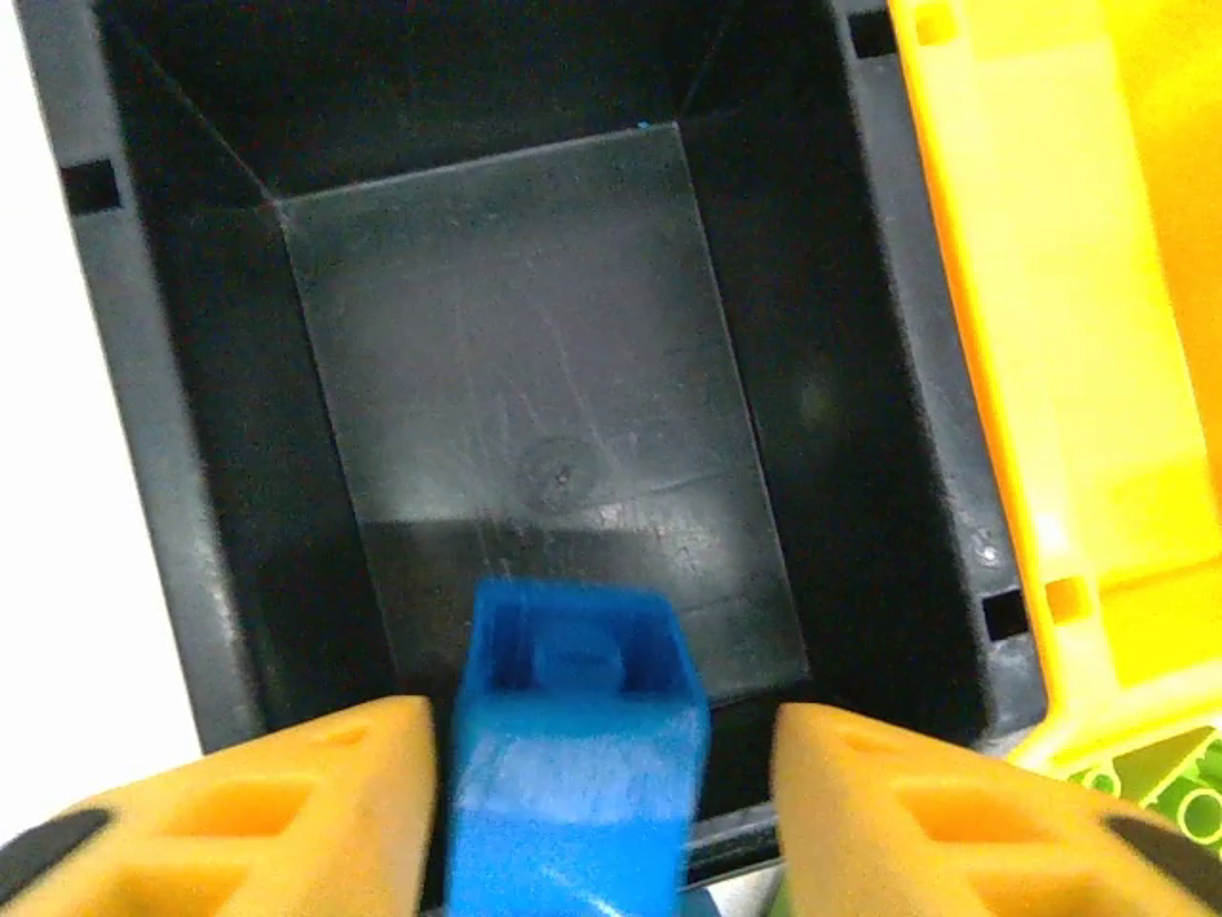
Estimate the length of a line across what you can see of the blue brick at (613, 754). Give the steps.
Physical span ≈ 3.3 cm
Endpoints: (455, 746), (702, 760)
Span in pixels = √((702 - 455)² + (760 - 746)²) = 247 px
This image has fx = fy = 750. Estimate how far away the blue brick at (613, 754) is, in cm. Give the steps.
Depth = focal length · physical span / span in pixels = 750 · 3.3 / 247 = 10.0 cm
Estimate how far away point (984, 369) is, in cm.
11.1
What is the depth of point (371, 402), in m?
0.17
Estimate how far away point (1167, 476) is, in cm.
19.7
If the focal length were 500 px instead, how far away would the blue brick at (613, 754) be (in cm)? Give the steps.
Depth = focal length · physical span / span in pixels = 500 · 3.3 / 247 = 6.7 cm
